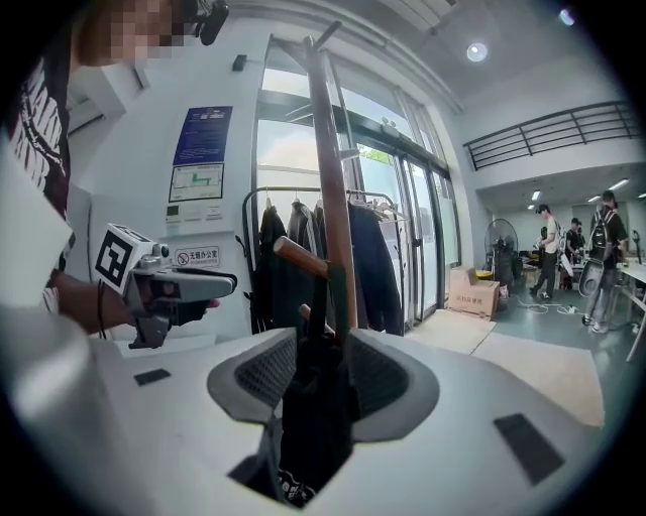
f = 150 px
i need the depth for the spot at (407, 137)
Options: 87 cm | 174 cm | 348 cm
174 cm
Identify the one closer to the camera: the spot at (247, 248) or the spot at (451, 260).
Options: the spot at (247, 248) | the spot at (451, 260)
the spot at (247, 248)
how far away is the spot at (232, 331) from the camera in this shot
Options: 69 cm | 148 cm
69 cm
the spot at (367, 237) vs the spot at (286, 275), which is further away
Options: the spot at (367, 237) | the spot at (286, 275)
the spot at (367, 237)
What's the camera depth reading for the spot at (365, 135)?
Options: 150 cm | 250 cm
150 cm
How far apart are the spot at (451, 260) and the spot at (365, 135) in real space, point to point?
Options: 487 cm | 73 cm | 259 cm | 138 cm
259 cm
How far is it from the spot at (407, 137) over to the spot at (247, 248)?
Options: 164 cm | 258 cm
258 cm
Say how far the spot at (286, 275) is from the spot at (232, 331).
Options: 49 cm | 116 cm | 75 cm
49 cm
